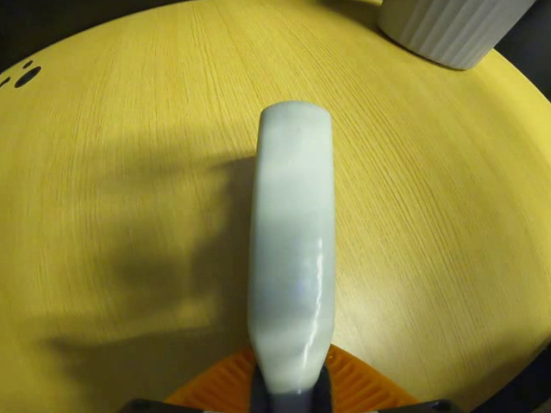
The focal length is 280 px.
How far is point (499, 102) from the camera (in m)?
0.258
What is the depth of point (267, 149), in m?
0.116
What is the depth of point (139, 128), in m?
0.181
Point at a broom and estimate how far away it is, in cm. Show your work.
Pixel: (292, 232)
Endpoints: (248, 312), (334, 314)
Apparent size = √((334 - 248)² + (314 - 312)²) = 86 px
Physical size ≈ 3.3 cm
Depth = focal length · physical size / apparent size = 280 · 3.3 / 86 = 10.7 cm
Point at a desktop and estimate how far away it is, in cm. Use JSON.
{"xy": [426, 206], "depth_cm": 19.3}
